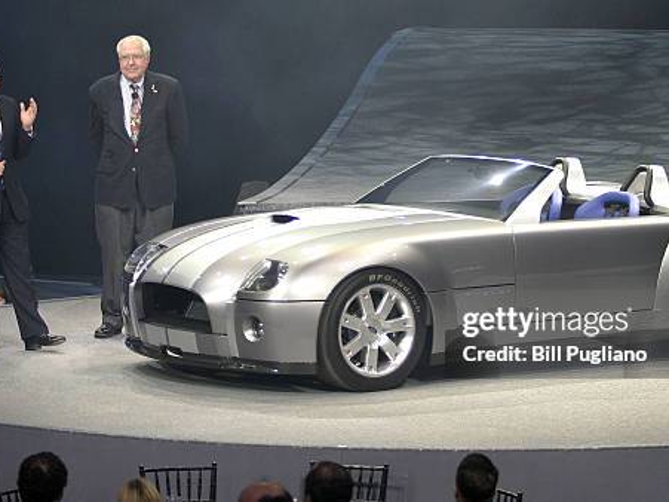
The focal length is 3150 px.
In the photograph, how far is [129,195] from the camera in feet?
56.6

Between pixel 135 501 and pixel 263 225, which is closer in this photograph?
pixel 135 501

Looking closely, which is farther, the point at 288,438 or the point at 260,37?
the point at 260,37

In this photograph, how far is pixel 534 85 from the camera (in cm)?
3150

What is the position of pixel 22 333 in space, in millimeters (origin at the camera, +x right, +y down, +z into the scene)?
(-1640, 433, 16580)

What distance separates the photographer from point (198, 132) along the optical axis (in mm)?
29716

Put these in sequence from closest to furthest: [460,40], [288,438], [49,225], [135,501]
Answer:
[135,501] < [288,438] < [49,225] < [460,40]

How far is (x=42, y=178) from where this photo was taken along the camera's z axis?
29031 mm

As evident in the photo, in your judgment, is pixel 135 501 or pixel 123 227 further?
pixel 123 227

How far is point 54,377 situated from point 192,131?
14.6 meters

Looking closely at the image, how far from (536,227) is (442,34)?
1974cm

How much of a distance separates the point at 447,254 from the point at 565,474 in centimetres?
265

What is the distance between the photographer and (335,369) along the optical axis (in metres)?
14.1

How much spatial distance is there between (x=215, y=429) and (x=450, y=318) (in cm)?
205

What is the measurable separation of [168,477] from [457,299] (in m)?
3.24

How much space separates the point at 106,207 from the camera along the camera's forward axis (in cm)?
1733

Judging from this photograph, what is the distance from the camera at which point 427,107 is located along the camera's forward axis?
102 feet

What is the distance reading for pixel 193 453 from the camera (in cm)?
1231

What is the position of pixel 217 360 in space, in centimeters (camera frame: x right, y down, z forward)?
(-53, 50, 1433)

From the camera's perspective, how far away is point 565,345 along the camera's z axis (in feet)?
50.1

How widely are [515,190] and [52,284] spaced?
42.4ft

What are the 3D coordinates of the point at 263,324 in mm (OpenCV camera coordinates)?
(-317, 327, 14006)

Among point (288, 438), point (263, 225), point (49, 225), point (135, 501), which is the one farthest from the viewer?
point (49, 225)
